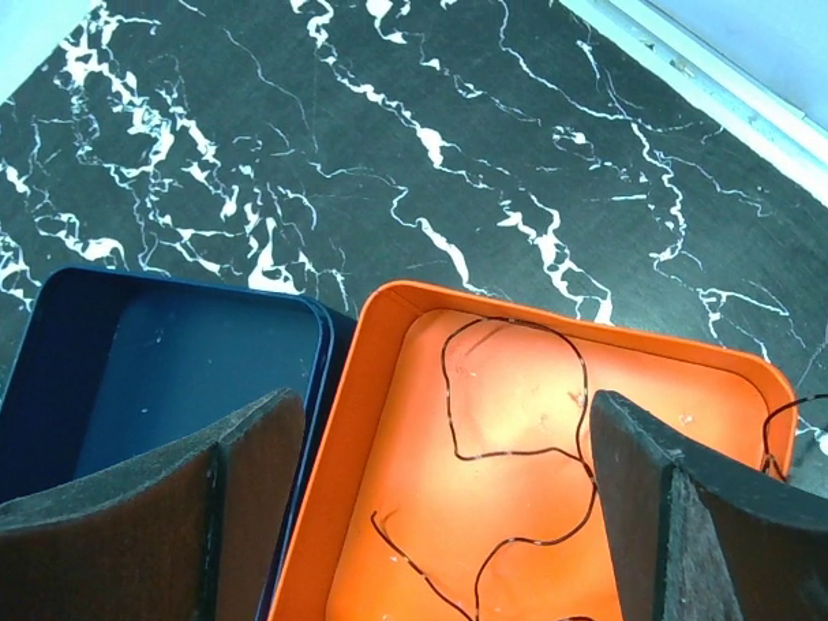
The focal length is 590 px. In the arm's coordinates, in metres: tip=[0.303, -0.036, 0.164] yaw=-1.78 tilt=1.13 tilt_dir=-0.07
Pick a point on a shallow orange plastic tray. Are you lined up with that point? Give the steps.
Shallow orange plastic tray: at (358, 606)
Going straight down, the gripper lands at: (542, 438)
Offset right in the image ≈ -0.097 m
Offset up in the image ≈ -0.082 m
Image right, in the arm's axes = (cos(yaw), sin(yaw)) = (cos(-1.78), sin(-1.78)) = (-0.208, -0.978)
Image up, in the arm's axes = (-sin(yaw), cos(yaw)) = (0.978, -0.208)
Move = offset right * image right + offset up * image up = -0.097 * (-0.208, -0.978) + (-0.082) * (0.978, -0.208) = (-0.060, 0.112) m
Target = tip + move = (0.303, -0.036) + (-0.060, 0.112) = (0.243, 0.076) m
Length of the move = sqrt((-0.060)^2 + 0.112^2) = 0.127 m
Lined up (within 0.02 m)? 0.127 >= 0.02, so no
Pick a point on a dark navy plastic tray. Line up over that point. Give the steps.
Dark navy plastic tray: at (152, 351)
Going straight down, the gripper lands at: (542, 438)
Offset right in the image ≈ -0.240 m
Offset up in the image ≈ 0.058 m
Image right, in the arm's axes = (cos(yaw), sin(yaw)) = (cos(-1.78), sin(-1.78)) = (-0.208, -0.978)
Image up, in the arm's axes = (-sin(yaw), cos(yaw)) = (0.978, -0.208)
Move = offset right * image right + offset up * image up = -0.240 * (-0.208, -0.978) + 0.058 * (0.978, -0.208) = (0.107, 0.223) m
Target = tip + move = (0.303, -0.036) + (0.107, 0.223) = (0.410, 0.187) m
Length of the move = sqrt(0.107^2 + 0.223^2) = 0.247 m
Already lined up (within 0.02 m)? 0.247 >= 0.02, so no
